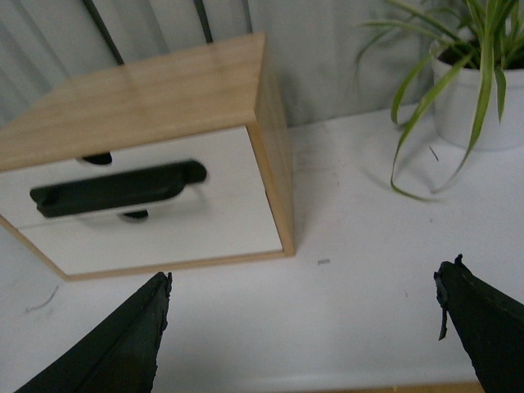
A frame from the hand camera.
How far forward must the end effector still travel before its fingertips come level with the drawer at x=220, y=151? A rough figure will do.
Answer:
About 22 centimetres.
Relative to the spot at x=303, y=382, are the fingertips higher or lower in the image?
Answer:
In the image, the fingertips appear higher than the spot at x=303, y=382.
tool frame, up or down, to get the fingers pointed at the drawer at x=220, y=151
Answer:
The gripper should go down.
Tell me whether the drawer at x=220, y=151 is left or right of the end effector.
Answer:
That's left.
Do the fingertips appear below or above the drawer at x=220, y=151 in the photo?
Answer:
In the photo, the fingertips are below the drawer at x=220, y=151.
